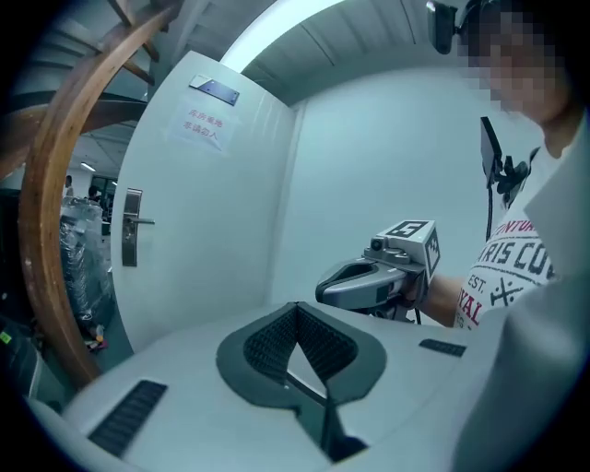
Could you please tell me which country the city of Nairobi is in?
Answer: Kenya
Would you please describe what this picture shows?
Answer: A fisheye view from a gripper shows a person holding a similar handheld gripper in a room with an open white door, with a curved wooden beam on the left.
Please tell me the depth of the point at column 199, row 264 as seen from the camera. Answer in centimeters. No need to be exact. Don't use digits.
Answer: Sixty-four centimetres
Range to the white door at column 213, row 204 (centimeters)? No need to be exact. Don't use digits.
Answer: Sixty-five centimetres
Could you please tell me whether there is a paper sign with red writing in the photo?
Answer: Yes, there is.
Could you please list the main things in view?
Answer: A door, a wooden beam, grippers, a person
